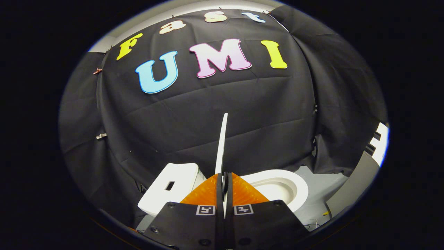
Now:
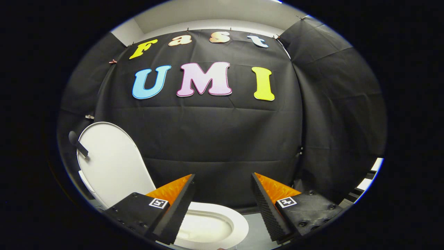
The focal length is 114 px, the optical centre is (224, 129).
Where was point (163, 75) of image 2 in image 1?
[173, 62]
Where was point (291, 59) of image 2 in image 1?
[289, 32]
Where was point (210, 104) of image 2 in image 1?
[235, 79]
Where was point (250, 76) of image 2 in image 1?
[262, 49]
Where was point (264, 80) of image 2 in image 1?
[275, 51]
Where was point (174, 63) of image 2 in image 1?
[178, 47]
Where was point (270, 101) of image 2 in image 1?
[284, 68]
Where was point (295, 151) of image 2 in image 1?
[312, 109]
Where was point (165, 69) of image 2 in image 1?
[172, 56]
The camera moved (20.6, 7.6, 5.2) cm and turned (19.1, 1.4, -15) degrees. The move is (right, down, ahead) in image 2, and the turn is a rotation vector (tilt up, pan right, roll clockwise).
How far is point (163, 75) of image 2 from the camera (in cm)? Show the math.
Same point in image 1: (173, 62)
Lens distortion: too large to triangulate
Estimated depth ≈ 65.6 cm
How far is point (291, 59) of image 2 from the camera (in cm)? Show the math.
Same point in image 1: (289, 32)
Lens distortion: too large to triangulate
Estimated depth ≈ 75.5 cm
